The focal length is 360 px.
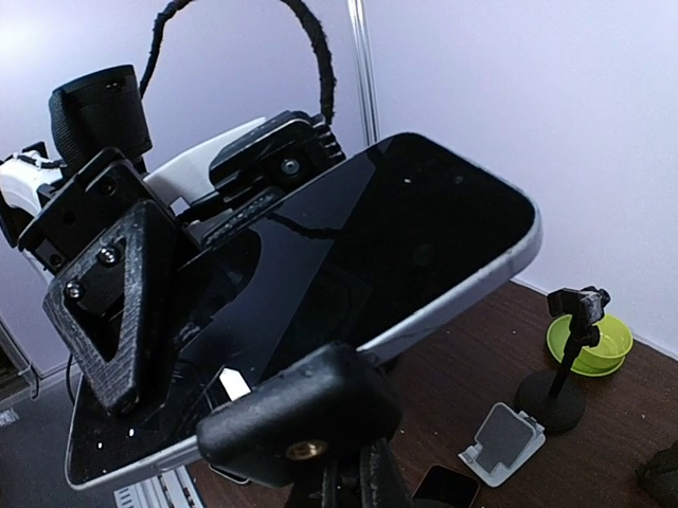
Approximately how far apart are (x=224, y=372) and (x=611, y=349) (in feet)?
2.08

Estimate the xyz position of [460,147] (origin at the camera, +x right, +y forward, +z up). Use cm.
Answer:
(25.4, 73.8, 22.7)

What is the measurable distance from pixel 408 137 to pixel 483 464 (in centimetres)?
42.9

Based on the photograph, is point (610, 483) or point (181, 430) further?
point (610, 483)

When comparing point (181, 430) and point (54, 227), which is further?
point (54, 227)

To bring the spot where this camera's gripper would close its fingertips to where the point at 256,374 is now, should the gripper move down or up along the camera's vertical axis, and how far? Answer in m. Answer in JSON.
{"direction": "up", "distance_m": 0.029}

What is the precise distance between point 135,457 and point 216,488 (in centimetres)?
45.0

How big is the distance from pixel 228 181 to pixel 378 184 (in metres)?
0.07

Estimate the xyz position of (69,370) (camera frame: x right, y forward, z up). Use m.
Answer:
(-0.598, 0.593, -0.260)

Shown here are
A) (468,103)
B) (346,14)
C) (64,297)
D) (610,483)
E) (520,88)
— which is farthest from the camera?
(346,14)

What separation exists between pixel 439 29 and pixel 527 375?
0.69 meters

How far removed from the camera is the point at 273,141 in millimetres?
135

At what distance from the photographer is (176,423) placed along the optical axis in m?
0.07

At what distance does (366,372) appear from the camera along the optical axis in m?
0.06

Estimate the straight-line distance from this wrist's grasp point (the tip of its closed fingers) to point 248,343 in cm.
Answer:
4.4

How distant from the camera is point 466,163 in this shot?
3.34 inches

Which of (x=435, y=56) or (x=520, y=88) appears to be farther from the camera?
(x=435, y=56)

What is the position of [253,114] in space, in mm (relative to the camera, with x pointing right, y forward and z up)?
(-197, 731, 298)

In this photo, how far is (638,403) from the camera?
392 millimetres

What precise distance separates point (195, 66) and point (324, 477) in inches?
29.55

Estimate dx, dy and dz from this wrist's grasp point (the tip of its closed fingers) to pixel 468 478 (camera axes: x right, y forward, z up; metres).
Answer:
(0.155, 0.278, -0.231)

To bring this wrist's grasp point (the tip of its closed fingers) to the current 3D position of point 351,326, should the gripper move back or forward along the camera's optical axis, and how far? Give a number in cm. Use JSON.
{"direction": "back", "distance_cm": 2.5}

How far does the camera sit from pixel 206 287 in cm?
10.1

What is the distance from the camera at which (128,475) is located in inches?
2.57

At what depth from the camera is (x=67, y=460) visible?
0.07 m

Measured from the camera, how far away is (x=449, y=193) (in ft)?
0.27

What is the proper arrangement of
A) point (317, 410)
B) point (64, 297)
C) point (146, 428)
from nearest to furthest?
point (317, 410) < point (146, 428) < point (64, 297)
